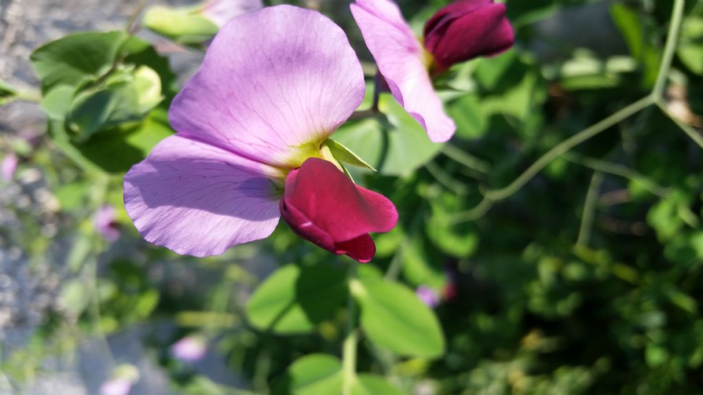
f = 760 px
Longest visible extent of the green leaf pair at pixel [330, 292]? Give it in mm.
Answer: That's around 34 millimeters.
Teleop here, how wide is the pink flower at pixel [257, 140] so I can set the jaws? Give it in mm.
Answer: That'd be about 28 millimeters.
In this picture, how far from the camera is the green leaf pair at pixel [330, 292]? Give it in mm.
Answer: It's roughly 141 millimeters from the lens.
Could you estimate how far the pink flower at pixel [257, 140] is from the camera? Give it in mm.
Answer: It's 90 millimeters away.
